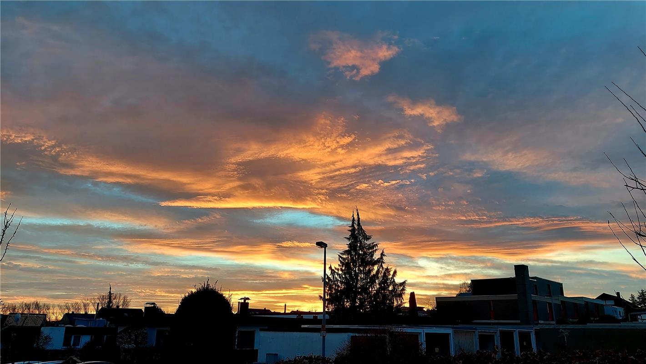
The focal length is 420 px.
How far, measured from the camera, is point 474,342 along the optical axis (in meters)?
38.2

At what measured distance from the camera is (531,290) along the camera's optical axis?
65750 millimetres

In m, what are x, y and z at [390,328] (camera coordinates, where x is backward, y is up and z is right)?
(-21.73, -7.54, 3.47)

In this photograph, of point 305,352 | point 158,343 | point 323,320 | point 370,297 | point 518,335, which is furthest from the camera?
point 370,297

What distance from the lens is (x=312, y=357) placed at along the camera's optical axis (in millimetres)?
21750

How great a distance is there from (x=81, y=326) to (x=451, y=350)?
46.9 meters

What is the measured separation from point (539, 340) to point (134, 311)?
6691cm

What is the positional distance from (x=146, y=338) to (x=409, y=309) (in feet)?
135

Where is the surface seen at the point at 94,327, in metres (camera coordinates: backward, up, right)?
(-52.91, -18.18, -28.59)

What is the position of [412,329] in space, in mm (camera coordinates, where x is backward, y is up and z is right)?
(-32781, -11405, 6927)

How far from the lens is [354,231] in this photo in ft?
226

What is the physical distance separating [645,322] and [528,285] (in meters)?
15.5

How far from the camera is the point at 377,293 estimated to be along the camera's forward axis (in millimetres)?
64812

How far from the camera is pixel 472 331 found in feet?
127

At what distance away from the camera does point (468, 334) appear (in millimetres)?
39312

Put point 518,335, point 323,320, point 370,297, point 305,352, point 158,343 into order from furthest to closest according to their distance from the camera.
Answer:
point 370,297 → point 518,335 → point 158,343 → point 305,352 → point 323,320

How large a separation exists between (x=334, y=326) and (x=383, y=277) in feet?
99.7

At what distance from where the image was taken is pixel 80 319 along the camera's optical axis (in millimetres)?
63719

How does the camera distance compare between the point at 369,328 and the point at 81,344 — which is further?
the point at 81,344

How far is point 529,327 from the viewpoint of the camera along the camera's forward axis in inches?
1855

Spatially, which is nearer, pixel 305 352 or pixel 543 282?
pixel 305 352

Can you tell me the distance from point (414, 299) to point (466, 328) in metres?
28.7

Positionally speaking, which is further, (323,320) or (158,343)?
(158,343)
